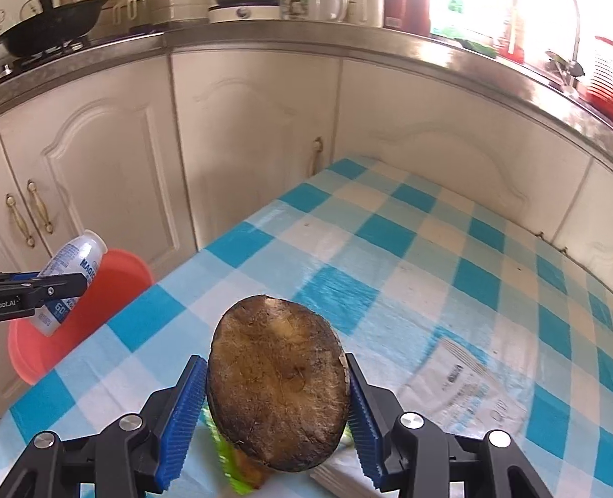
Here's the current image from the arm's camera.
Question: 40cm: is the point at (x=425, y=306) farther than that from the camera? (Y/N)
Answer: N.

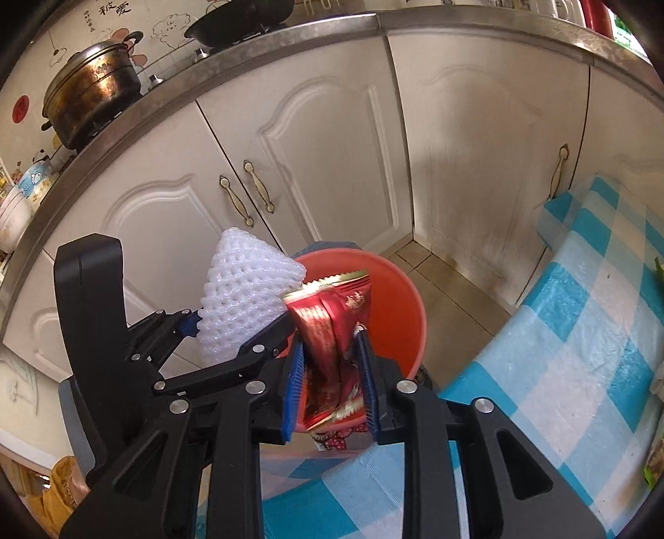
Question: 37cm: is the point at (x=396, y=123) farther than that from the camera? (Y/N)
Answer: Y.

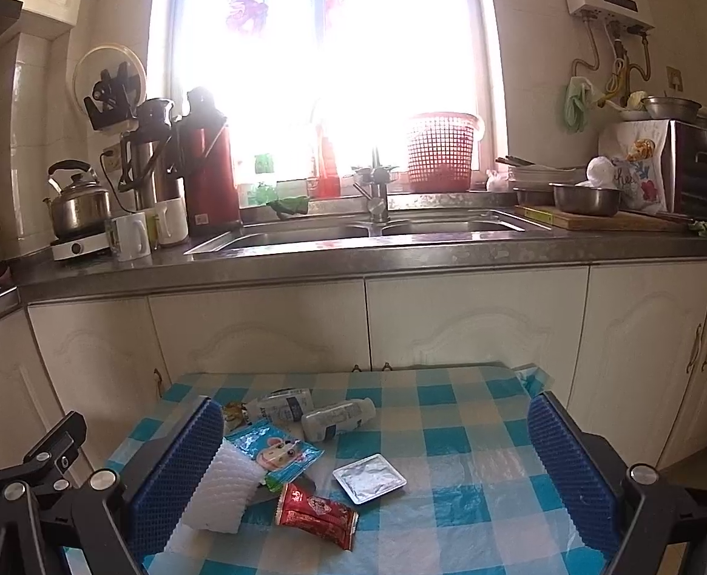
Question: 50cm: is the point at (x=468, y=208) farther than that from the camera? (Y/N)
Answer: Y.

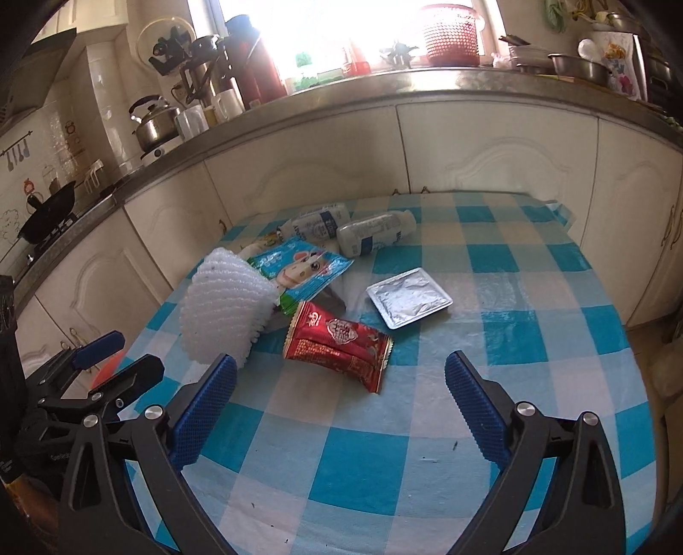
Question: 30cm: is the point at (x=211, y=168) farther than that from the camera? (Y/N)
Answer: Y.

